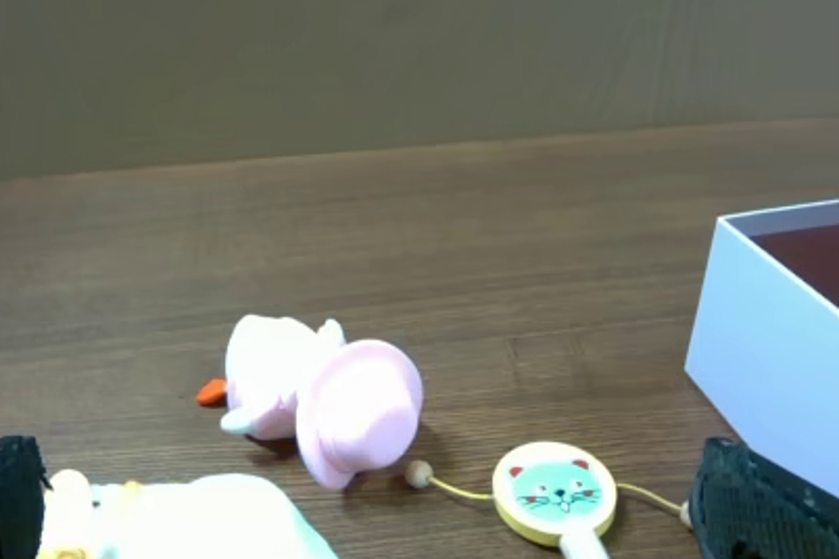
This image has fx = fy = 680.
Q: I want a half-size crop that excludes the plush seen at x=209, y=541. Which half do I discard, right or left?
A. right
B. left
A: B
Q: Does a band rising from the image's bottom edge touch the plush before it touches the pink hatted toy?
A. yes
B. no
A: A
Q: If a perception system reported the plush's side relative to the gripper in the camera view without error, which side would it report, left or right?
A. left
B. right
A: A
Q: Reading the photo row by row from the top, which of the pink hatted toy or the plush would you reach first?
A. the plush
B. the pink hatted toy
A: B
